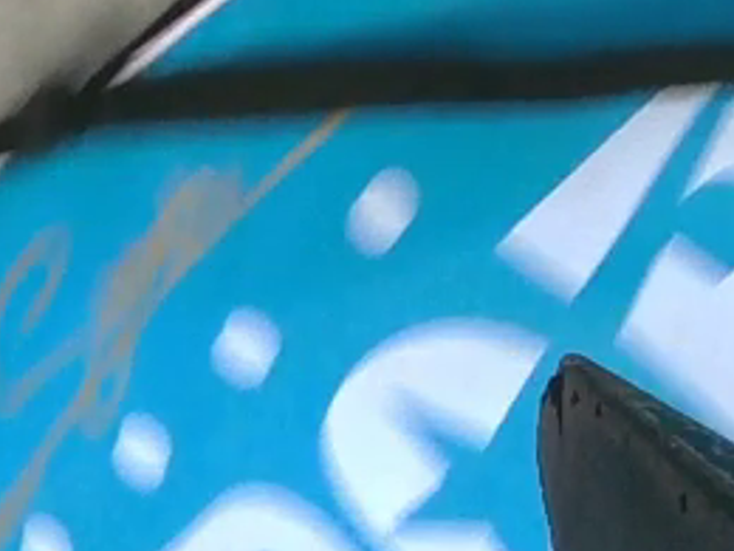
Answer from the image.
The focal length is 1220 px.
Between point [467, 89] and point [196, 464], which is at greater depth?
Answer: point [196, 464]
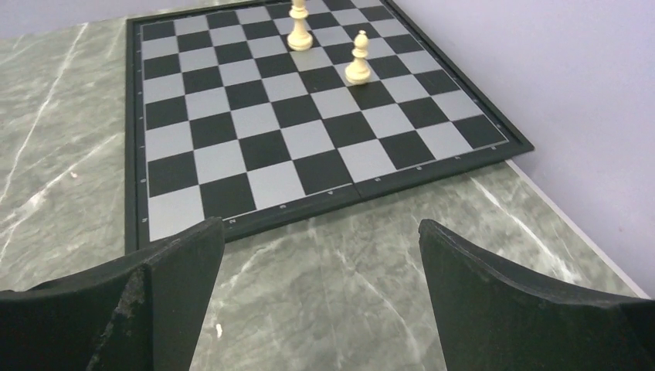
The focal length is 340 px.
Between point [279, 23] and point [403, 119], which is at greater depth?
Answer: point [279, 23]
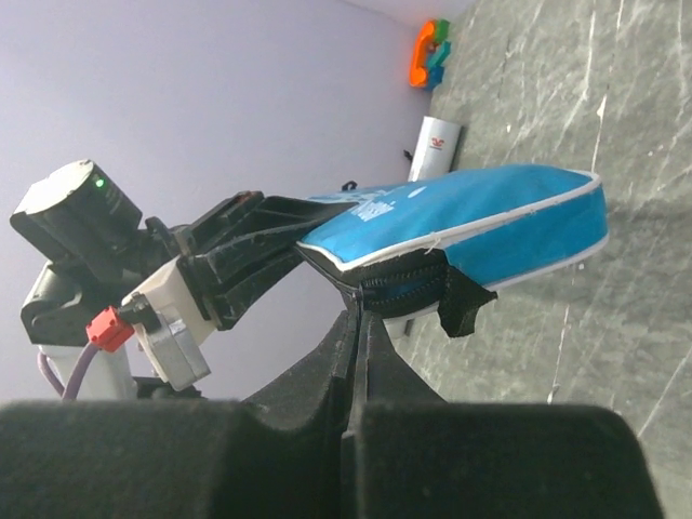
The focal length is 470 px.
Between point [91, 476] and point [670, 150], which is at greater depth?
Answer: point [670, 150]
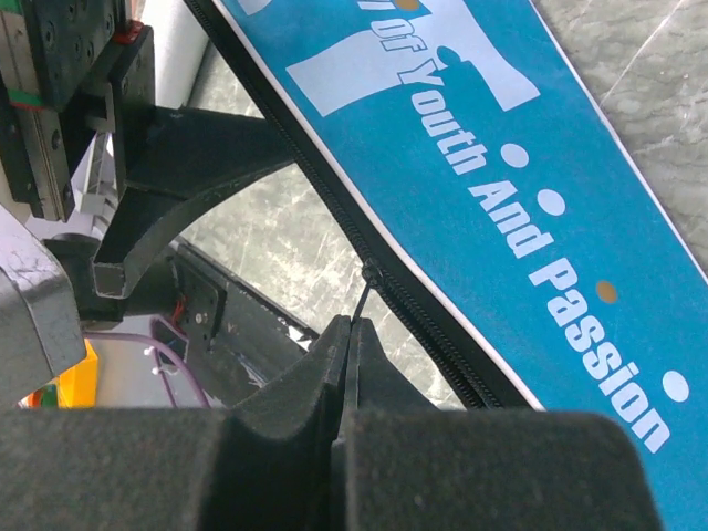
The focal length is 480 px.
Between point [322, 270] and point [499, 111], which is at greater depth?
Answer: point [322, 270]
